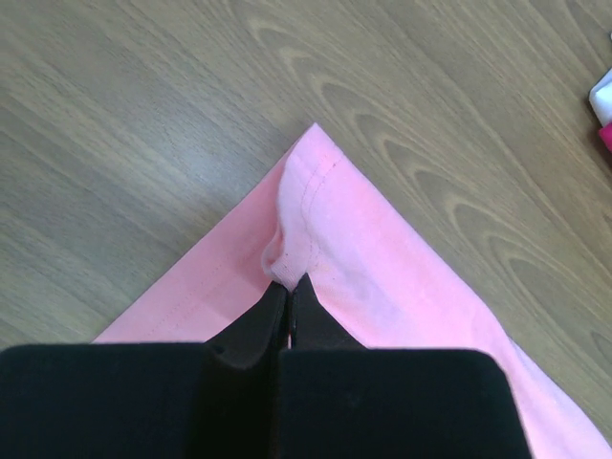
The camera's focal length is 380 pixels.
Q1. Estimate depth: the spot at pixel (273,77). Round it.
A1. Roughly 8 in.

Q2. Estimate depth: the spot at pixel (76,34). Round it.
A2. Roughly 7 in.

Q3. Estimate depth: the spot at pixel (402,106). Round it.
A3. Roughly 9 in.

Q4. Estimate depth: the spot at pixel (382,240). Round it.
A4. Roughly 9 in.

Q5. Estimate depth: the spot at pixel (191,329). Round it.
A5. Roughly 8 in.

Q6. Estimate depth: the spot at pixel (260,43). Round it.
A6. Roughly 8 in.

